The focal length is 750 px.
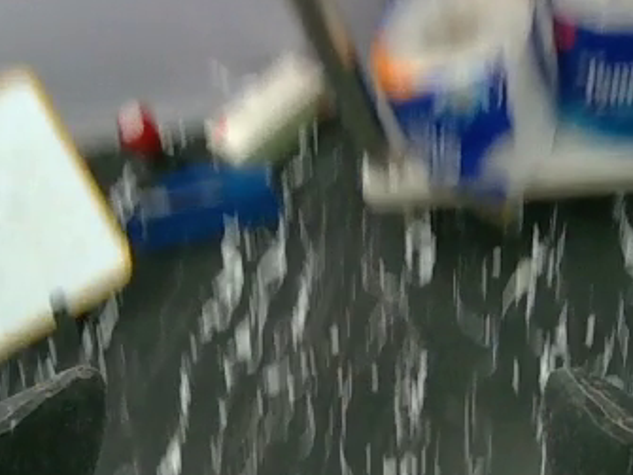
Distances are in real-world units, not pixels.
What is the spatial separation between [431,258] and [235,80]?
314 mm

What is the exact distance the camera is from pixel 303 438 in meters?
0.529

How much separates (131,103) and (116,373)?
12.67 inches

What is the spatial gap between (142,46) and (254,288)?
28.8 centimetres

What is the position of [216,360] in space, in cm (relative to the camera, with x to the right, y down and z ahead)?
(-8.0, 9.9, 59.9)

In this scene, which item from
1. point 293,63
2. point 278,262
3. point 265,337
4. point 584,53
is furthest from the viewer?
point 293,63

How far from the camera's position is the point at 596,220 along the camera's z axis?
54.0cm

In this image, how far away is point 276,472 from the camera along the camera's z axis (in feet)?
1.708

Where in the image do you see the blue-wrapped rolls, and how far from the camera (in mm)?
[448, 74], 430 mm

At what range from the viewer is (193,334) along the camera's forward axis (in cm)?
62.4

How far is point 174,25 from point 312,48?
11.73 inches

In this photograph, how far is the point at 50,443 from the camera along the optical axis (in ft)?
0.395

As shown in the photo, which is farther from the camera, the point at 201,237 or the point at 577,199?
the point at 201,237

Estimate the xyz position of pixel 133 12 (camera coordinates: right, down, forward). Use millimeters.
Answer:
(-170, -209, 724)

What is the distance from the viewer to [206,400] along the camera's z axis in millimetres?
580

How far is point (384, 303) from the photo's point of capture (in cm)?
56.9

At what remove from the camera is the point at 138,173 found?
749 mm

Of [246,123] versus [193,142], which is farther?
[193,142]
